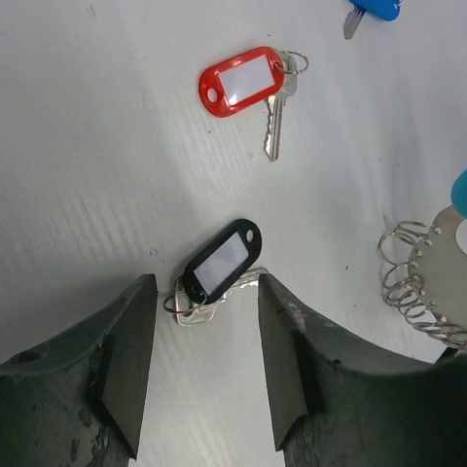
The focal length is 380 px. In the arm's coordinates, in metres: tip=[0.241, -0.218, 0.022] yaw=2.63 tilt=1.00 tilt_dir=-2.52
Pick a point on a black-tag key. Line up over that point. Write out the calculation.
Black-tag key: pixel (224, 261)
Spot straight below the gripper: (193, 279)
Offset right in the picture ≈ 0.017 m
Offset up in the picture ≈ 0.006 m
Picture right, in the arm's axes = (cos(yaw), sin(yaw)) = (cos(2.63), sin(2.63)) = (-0.872, 0.490)
Picture up, in the arm's axes = (-sin(yaw), cos(yaw)) = (-0.490, -0.872)
Move = offset right * picture right + offset up * picture up = 0.017 * (-0.872, 0.490) + 0.006 * (-0.490, -0.872) = (-0.018, 0.003) m
Target = tip + move = (0.241, -0.218) + (-0.018, 0.003) = (0.223, -0.215) m
Distance to move = sqrt((-0.018)^2 + 0.003^2) = 0.018 m
Lined up before moving (within 0.02 m)? 0.018 < 0.02, so yes
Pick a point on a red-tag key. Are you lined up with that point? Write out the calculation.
Red-tag key: pixel (246, 80)
Spot straight below the gripper: (193, 279)
Offset right in the picture ≈ 0.026 m
Offset up in the picture ≈ 0.086 m
Picture right, in the arm's axes = (cos(yaw), sin(yaw)) = (cos(2.63), sin(2.63)) = (-0.872, 0.490)
Picture up, in the arm's axes = (-sin(yaw), cos(yaw)) = (-0.490, -0.872)
Move = offset right * picture right + offset up * picture up = 0.026 * (-0.872, 0.490) + 0.086 * (-0.490, -0.872) = (-0.065, -0.062) m
Target = tip + move = (0.241, -0.218) + (-0.065, -0.062) = (0.176, -0.280) m
Distance to move = sqrt((-0.065)^2 + (-0.062)^2) = 0.090 m
Lined up (within 0.02 m)? 0.090 >= 0.02, so no
